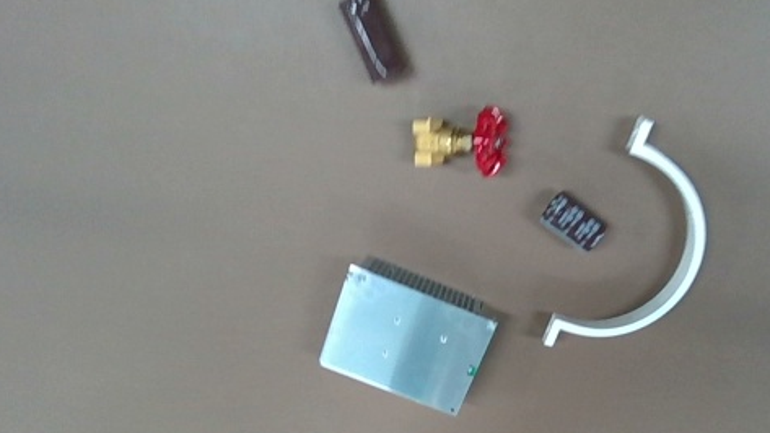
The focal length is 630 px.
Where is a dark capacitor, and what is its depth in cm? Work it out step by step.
Location: (577, 222)
Edge pixels: (547, 203), (600, 241)
Apparent size = √((600 − 547)² + (241 − 203)²) = 65 px
Actual size ≈ 5.2 cm
Depth = focal length × actual size ÷ apparent size = 630 × 5.2 ÷ 65 = 50.4 cm
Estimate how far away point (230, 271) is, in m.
0.56
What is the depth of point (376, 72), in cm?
47.6
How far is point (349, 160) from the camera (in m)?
0.52
